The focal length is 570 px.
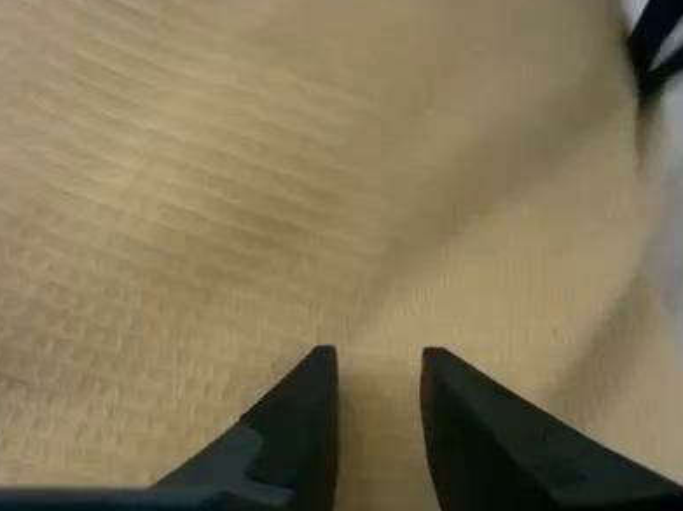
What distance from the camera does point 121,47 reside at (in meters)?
0.16

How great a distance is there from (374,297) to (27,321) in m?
0.10

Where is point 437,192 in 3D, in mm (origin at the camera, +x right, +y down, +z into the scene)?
(33, -22, 196)

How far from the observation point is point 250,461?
0.06 metres

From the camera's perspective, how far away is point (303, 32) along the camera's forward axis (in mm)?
188

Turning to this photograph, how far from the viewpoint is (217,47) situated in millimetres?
174

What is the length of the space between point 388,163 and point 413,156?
0.01m

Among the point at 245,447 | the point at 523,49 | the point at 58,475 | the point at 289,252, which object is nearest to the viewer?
the point at 245,447

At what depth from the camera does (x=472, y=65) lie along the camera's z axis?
219 millimetres

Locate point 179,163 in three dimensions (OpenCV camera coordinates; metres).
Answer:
(-0.046, -0.026, 0.159)

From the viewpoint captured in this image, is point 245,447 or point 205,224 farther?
point 205,224

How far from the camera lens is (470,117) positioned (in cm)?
21.1

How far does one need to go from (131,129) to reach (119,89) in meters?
0.01

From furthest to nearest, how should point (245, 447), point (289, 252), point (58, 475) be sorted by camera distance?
point (289, 252)
point (58, 475)
point (245, 447)

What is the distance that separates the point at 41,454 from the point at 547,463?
4.57 inches

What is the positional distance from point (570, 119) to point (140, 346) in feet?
0.62

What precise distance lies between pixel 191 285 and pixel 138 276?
0.045ft

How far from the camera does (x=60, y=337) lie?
0.14 metres

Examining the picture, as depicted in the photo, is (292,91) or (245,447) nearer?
(245,447)

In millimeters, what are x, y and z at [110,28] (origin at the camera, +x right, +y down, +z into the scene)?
(-67, -66, 163)

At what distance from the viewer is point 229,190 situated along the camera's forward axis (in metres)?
0.16

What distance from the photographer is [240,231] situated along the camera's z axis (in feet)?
0.53

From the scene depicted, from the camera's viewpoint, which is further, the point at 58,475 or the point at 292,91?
the point at 292,91
